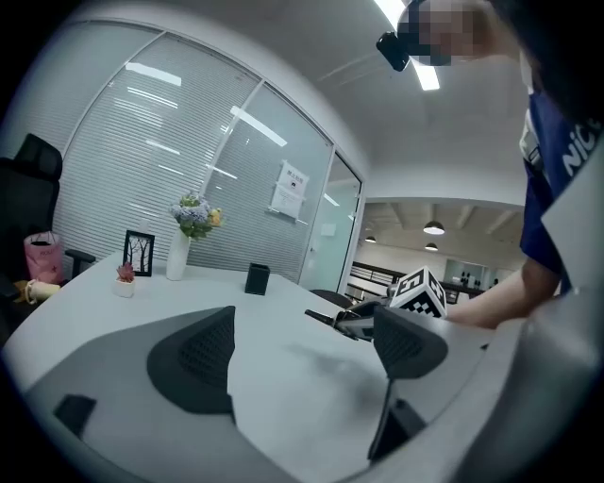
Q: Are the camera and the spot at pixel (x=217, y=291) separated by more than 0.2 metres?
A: yes
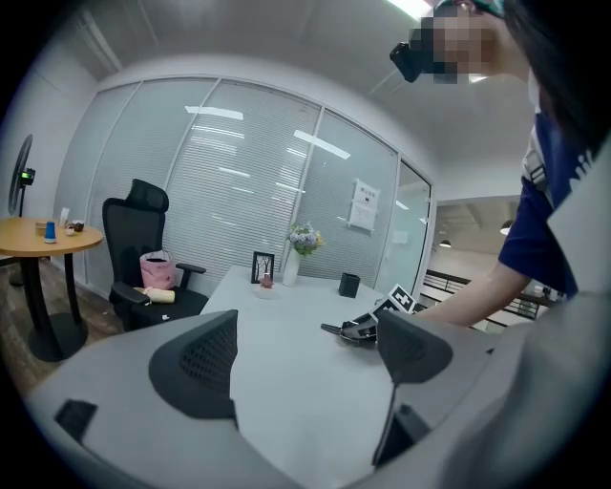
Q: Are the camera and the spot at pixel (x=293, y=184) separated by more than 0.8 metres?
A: yes
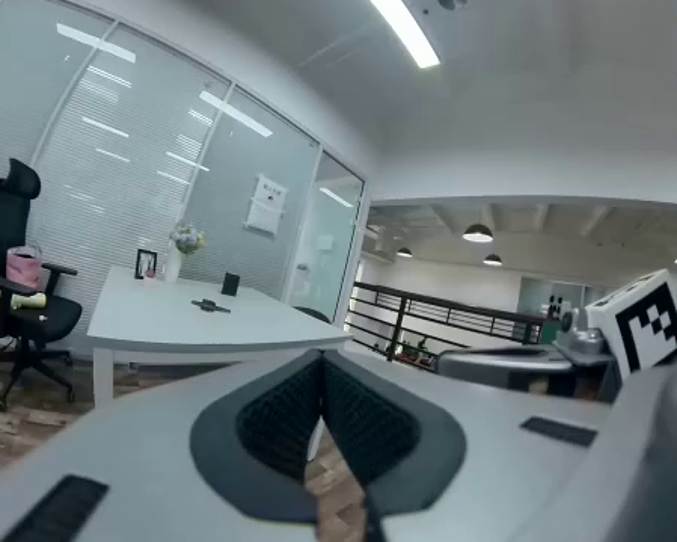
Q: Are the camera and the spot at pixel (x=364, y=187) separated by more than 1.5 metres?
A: yes
